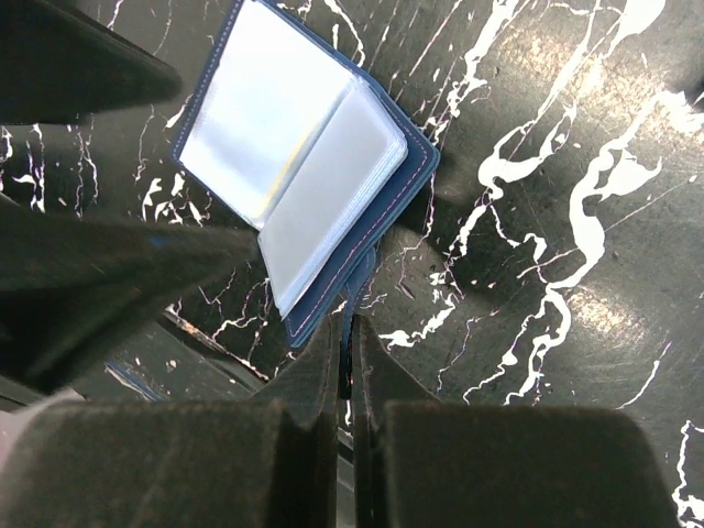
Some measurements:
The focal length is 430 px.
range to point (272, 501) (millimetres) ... 33
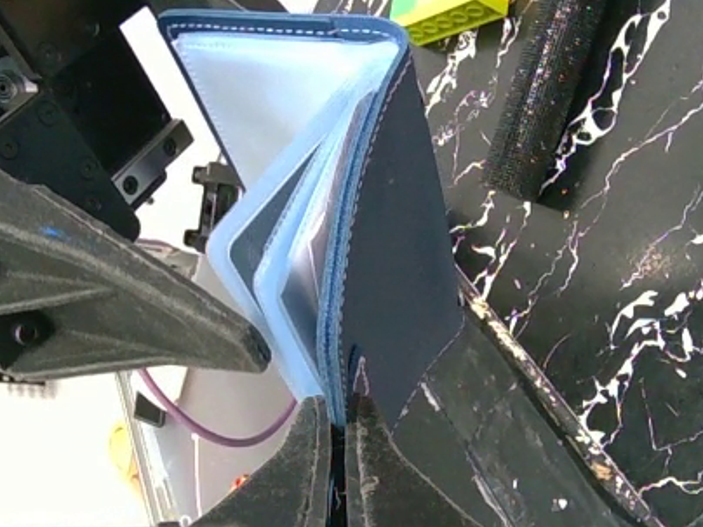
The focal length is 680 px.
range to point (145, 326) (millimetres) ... 153
